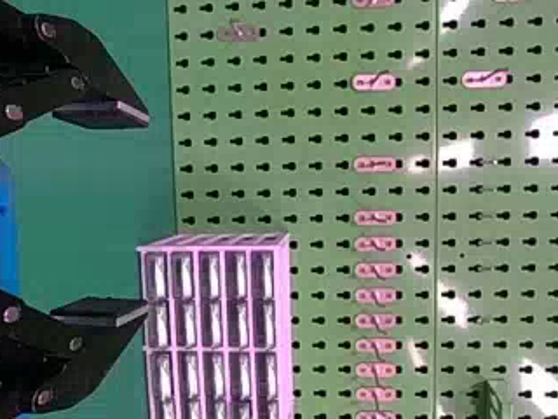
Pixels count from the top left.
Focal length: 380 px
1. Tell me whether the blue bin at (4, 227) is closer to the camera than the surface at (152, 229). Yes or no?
Yes
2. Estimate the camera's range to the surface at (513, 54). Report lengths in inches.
25.3 inches
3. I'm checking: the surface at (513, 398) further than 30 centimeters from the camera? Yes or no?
Yes
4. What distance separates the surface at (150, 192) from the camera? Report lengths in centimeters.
74.9 centimeters
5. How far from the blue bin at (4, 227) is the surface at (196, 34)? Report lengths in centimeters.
58.3 centimeters
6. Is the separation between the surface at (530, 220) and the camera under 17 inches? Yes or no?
No
